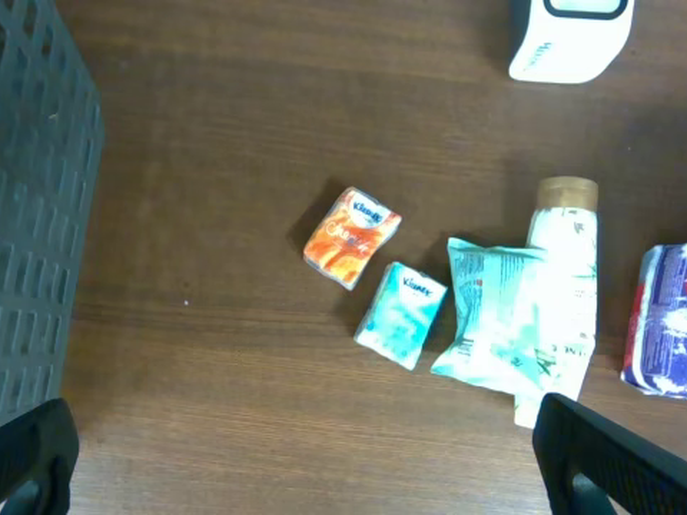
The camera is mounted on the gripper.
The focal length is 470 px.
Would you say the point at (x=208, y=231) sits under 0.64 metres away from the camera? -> Yes.
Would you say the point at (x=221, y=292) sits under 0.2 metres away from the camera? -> No.
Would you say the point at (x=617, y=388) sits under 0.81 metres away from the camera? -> Yes.
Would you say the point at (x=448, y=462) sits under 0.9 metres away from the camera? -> Yes.
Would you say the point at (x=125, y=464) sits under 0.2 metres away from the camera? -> No.
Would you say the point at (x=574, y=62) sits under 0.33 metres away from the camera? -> No.
